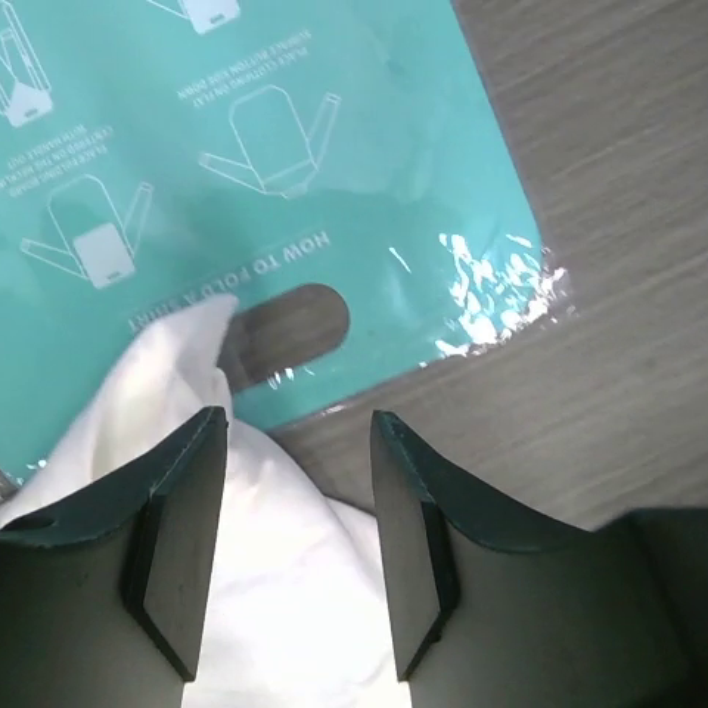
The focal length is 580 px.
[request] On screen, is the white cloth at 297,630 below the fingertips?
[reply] Yes.
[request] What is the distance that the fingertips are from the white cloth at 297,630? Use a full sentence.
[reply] The separation between the fingertips and the white cloth at 297,630 measures 15.4 centimeters.
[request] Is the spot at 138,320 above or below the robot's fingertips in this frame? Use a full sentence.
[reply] In the frame, the spot at 138,320 is above the robot's fingertips.
